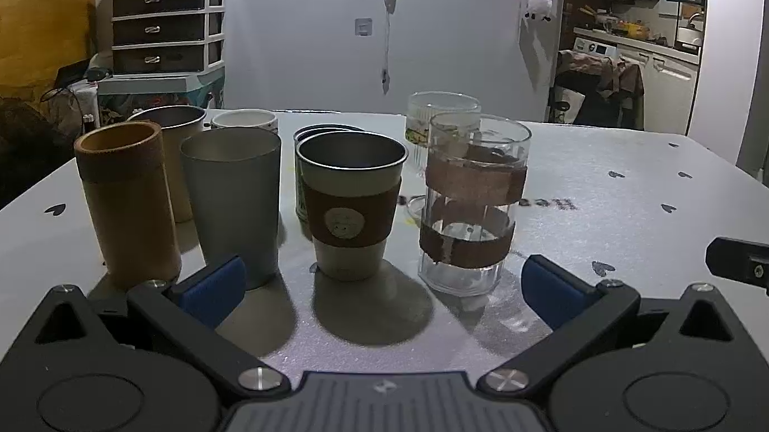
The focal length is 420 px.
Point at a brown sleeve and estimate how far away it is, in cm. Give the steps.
Pixel: (350, 203)
Edges: (307, 214), (393, 215)
Apparent span = √((393 - 307)² + (215 - 214)²) = 86 px
Physical span ≈ 6.5 cm
Distance from the camera = focal length · physical span / apparent span = 420 · 6.5 / 86 = 31.7 cm
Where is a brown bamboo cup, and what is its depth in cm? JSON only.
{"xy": [125, 203], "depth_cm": 25.8}
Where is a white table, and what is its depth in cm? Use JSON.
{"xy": [636, 177], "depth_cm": 57.1}
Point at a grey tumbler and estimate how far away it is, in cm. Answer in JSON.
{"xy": [232, 200], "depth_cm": 27.3}
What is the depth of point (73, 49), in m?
1.143
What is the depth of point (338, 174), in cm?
28.5
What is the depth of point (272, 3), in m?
1.283
